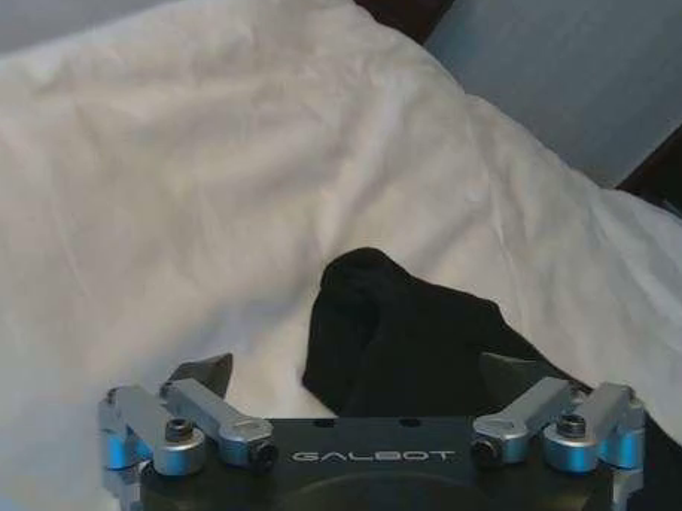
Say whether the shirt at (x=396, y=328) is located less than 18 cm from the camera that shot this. nope
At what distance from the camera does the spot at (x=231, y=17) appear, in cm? 66.8 cm
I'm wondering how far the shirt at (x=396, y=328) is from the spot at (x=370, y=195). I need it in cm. 20.4 cm
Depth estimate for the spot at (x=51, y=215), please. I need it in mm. 277 mm
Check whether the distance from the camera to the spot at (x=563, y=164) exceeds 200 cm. nope
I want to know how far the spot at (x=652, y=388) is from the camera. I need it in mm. 644 mm
